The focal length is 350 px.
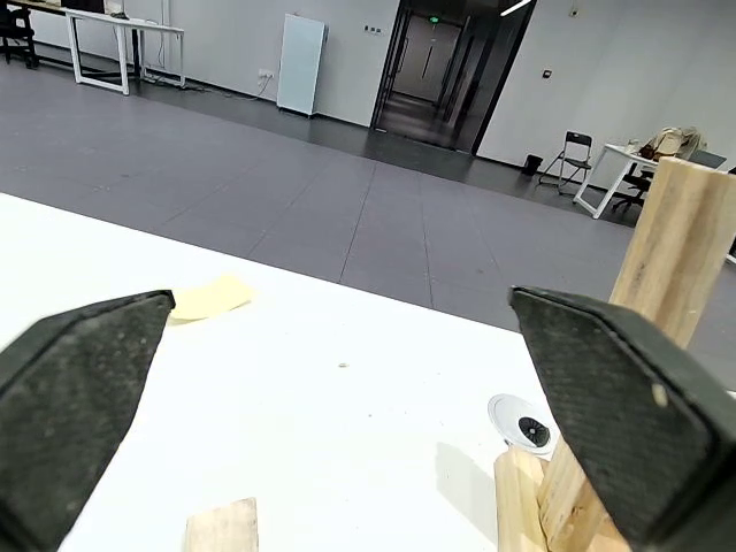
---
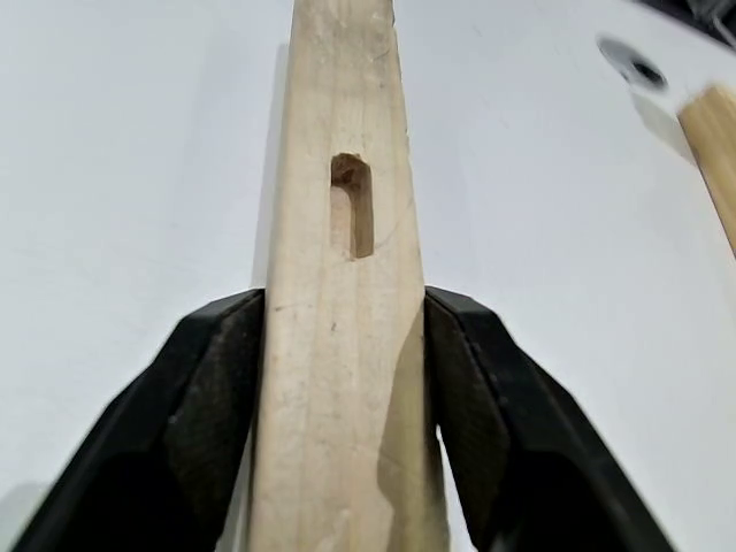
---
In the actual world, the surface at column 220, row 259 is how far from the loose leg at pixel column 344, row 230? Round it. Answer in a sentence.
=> The distance from the surface at column 220, row 259 to the loose leg at pixel column 344, row 230 is 4 cm.
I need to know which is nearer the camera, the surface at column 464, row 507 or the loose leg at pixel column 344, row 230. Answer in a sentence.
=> Looking at the surface at column 464, row 507 and the loose leg at pixel column 344, row 230, what sits nearer the lens is the surface at column 464, row 507.
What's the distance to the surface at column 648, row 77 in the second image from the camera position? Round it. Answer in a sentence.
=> The surface at column 648, row 77 in the second image lies at roughly 27 cm from the camera.
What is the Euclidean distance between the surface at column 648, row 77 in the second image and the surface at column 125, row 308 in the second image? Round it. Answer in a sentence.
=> The estimated distance from the surface at column 125, row 308 in the second image to the surface at column 648, row 77 in the second image is 37 cm.
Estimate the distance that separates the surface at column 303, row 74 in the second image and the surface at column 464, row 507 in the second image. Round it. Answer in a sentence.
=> Measured point to point, the surface at column 303, row 74 in the second image and the surface at column 464, row 507 in the second image are 13 cm apart.
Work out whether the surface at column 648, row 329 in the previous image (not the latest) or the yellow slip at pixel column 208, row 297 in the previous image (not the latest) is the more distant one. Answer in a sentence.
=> Of the surface at column 648, row 329 in the previous image (not the latest) and the yellow slip at pixel column 208, row 297 in the previous image (not the latest), the one sitting further away is the yellow slip at pixel column 208, row 297 in the previous image (not the latest).
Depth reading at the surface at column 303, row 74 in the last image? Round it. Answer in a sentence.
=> Measured from the camera, the surface at column 303, row 74 in the last image is 11 cm away.
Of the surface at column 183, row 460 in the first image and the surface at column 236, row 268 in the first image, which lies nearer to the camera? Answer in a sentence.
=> The nearer to the camera, of the surface at column 183, row 460 in the first image and the surface at column 236, row 268 in the first image, is the surface at column 183, row 460 in the first image.
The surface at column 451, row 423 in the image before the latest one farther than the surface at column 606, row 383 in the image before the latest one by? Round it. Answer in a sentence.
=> The additional distance from the camera to the surface at column 451, row 423 in the image before the latest one, beyond the surface at column 606, row 383 in the image before the latest one, is 24 cm.
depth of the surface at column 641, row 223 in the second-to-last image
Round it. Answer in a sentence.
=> The surface at column 641, row 223 in the second-to-last image lies at roughly 16 cm from the camera.
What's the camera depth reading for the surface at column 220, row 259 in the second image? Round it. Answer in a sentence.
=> The distance between the lens and the surface at column 220, row 259 in the second image is 11 cm.
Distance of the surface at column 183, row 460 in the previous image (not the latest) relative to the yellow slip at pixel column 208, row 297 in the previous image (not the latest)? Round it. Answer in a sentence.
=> The estimated distance from the surface at column 183, row 460 in the previous image (not the latest) to the yellow slip at pixel column 208, row 297 in the previous image (not the latest) is 18 cm.
